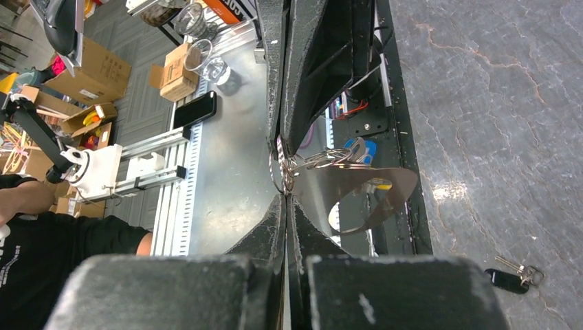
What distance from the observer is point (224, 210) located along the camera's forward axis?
0.644 meters

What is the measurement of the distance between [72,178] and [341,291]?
38.12 inches

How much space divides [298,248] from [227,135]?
65.8 cm

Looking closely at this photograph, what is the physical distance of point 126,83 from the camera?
8.948 ft

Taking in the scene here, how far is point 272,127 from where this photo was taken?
140 mm

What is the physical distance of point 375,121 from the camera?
0.536 metres

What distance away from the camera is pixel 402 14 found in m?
0.596

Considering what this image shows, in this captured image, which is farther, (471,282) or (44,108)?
(44,108)

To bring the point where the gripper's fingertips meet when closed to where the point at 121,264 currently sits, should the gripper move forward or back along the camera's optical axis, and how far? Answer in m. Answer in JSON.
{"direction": "back", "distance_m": 0.116}

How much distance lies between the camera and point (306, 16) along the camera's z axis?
0.447 feet

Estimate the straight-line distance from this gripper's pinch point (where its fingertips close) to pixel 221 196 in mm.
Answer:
537

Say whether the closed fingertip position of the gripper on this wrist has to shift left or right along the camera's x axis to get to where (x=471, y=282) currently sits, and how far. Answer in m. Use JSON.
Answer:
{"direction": "right", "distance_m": 0.022}

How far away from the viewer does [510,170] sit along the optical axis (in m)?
0.422

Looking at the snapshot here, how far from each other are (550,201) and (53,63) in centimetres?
340.5

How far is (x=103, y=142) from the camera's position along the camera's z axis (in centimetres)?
243.7

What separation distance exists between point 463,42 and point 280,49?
0.513 metres

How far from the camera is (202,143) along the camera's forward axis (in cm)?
75.0

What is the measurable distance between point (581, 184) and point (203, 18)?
0.920m

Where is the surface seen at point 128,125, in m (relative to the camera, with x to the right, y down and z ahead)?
(-1.354, -0.336, 2.460)

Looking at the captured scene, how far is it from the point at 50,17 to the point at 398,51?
0.588 m

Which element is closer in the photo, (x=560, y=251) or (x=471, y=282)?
(x=471, y=282)

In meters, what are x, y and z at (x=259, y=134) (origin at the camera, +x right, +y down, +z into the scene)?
(-0.069, -0.070, 0.669)

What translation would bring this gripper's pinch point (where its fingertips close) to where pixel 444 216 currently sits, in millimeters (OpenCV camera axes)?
(234, 58, 293)

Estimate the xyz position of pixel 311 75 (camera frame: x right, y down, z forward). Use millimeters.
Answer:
(11, -46, 151)

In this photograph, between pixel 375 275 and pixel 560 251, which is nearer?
pixel 375 275

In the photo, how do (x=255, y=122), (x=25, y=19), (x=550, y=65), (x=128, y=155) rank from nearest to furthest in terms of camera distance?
(x=550, y=65) → (x=255, y=122) → (x=128, y=155) → (x=25, y=19)

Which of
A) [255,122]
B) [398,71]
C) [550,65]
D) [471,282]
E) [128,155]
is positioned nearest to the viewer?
[471,282]
